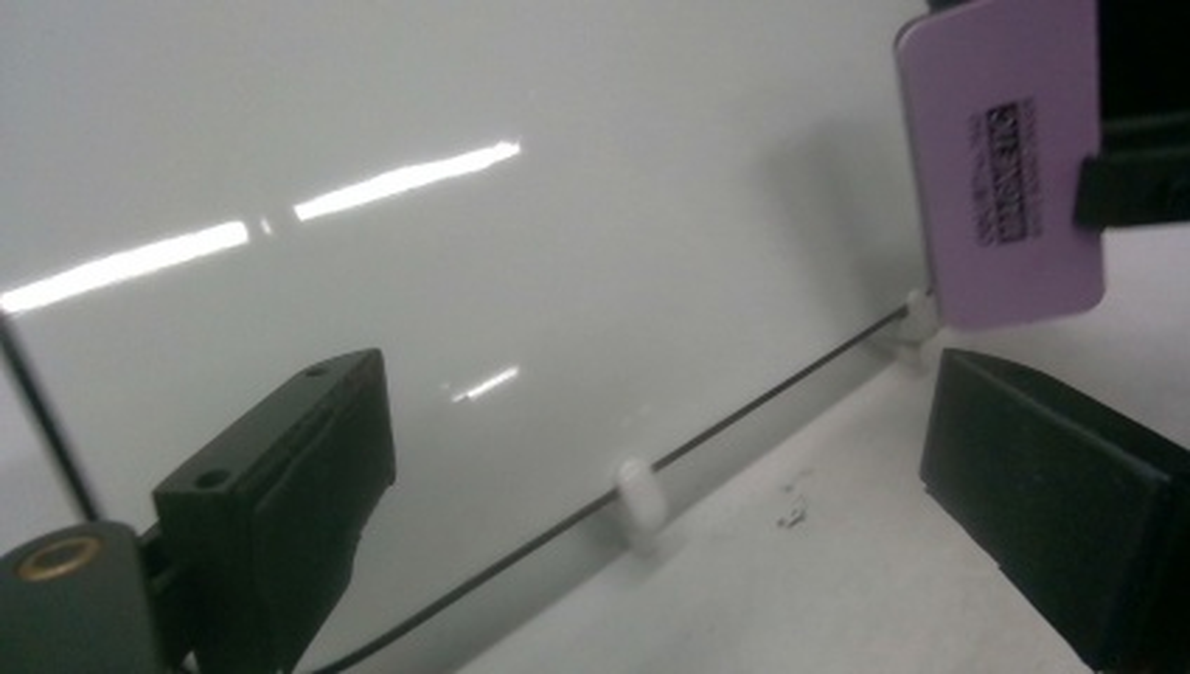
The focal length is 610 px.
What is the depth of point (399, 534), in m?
0.16
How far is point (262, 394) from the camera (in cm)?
14.8
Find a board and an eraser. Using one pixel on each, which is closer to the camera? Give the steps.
Board: pixel (425, 282), depth ≈ 17.0 cm
Eraser: pixel (1000, 169), depth ≈ 19.7 cm
Comparison: 17.0 < 19.7
Closer: board
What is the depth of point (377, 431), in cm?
8.7
